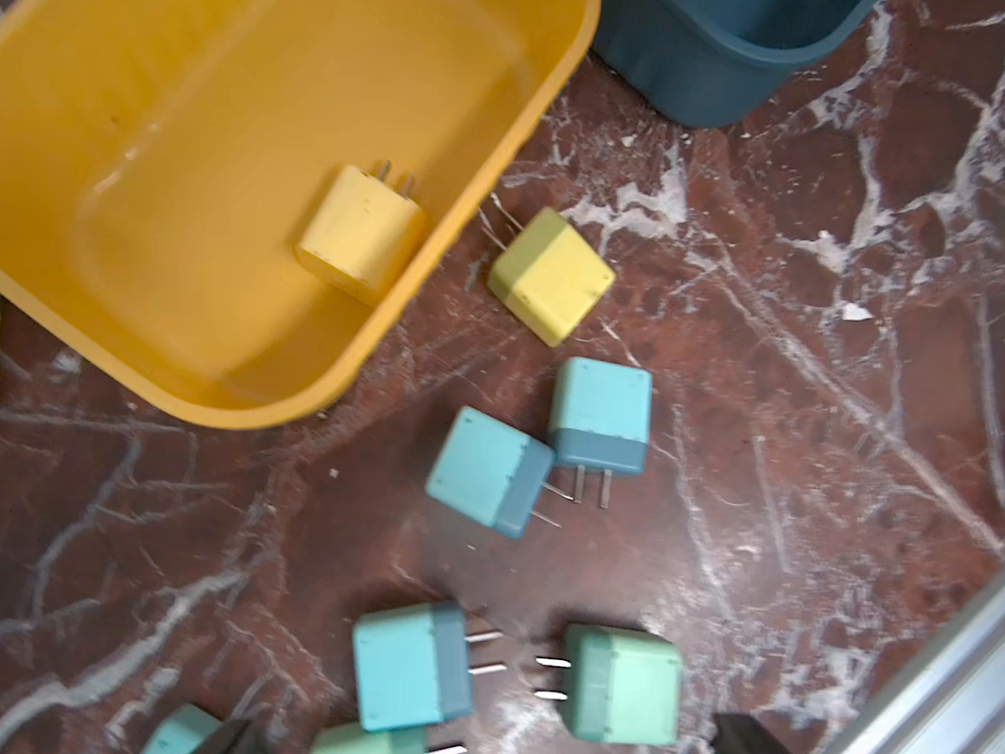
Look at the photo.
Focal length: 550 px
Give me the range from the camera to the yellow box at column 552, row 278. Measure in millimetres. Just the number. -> 247
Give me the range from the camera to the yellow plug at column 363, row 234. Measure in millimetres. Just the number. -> 233
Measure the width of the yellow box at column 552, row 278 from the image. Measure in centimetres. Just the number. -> 4.5
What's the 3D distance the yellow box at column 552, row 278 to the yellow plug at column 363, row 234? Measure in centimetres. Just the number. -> 8.5
